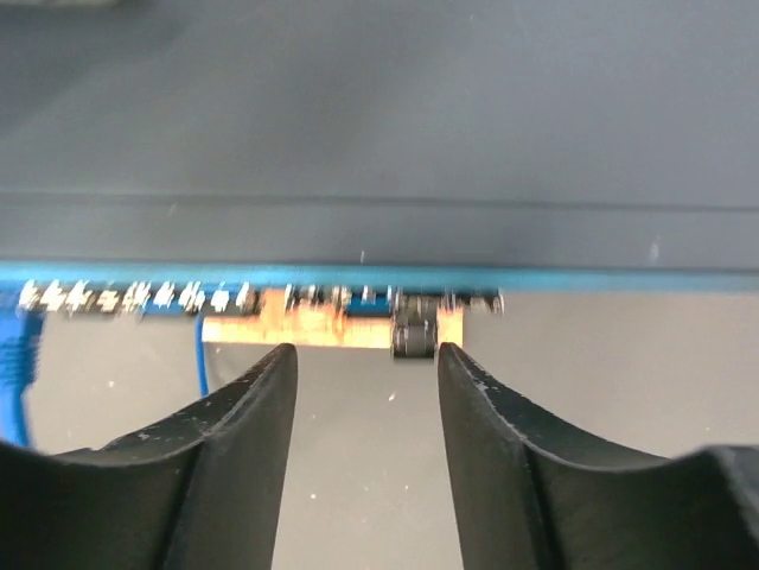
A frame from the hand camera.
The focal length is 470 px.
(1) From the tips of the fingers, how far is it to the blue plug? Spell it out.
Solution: Ten centimetres.
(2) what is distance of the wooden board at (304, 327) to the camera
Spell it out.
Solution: Forty centimetres.
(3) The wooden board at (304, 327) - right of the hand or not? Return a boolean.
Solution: False
